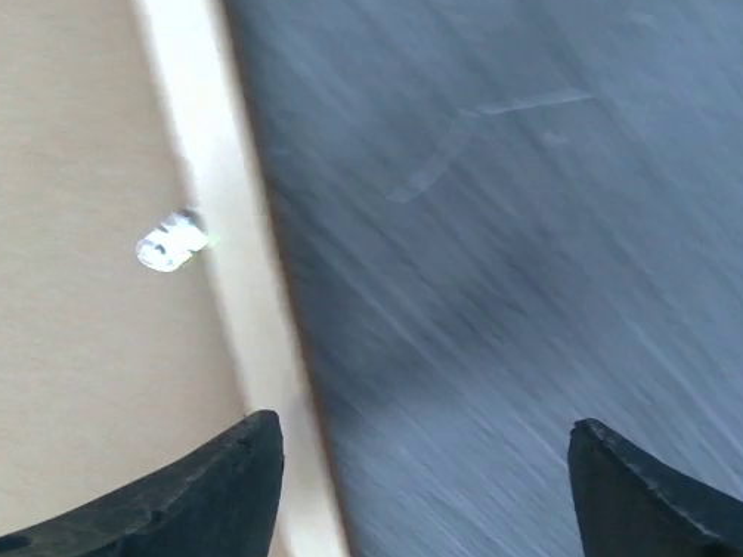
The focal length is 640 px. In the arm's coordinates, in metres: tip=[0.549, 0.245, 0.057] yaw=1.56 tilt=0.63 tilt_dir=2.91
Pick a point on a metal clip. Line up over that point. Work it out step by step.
Metal clip: pixel (169, 243)
Where the gripper would land: (410, 393)
Offset right in the image ~ -0.057 m
Offset up in the image ~ 0.042 m
Image right, in the arm's axes = (cos(yaw), sin(yaw)) = (cos(1.56), sin(1.56)) = (0.011, 1.000)
Image up, in the arm's axes = (-sin(yaw), cos(yaw)) = (-1.000, 0.011)
Move = offset right * image right + offset up * image up = -0.057 * (0.011, 1.000) + 0.042 * (-1.000, 0.011) = (-0.043, -0.057) m
New position = tip + move = (0.549, 0.245) + (-0.043, -0.057) = (0.506, 0.188) m
Length of the move = sqrt((-0.043)**2 + (-0.057)**2) = 0.071 m
Lined up to begin with (within 0.02 m)? 0.071 >= 0.02, so no
